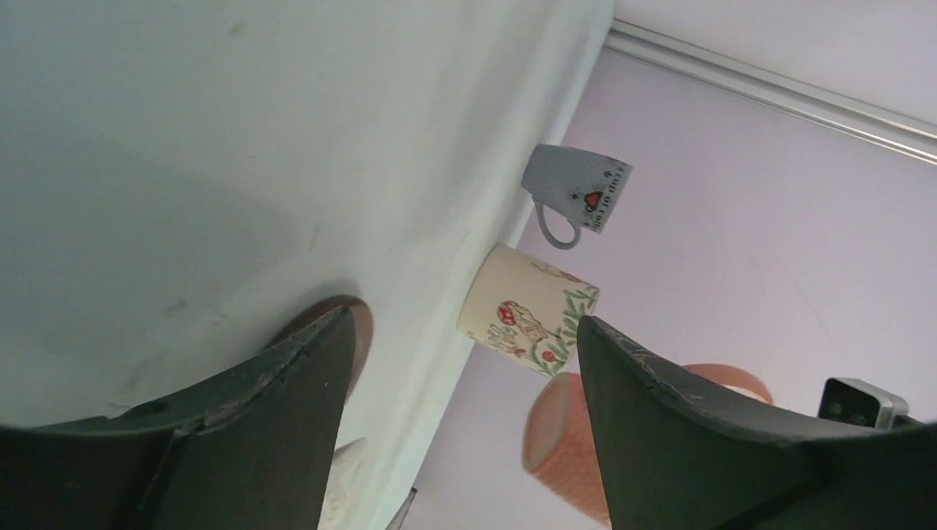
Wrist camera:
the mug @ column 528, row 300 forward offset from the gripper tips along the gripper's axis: 0.172 meters.
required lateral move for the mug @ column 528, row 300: Right.
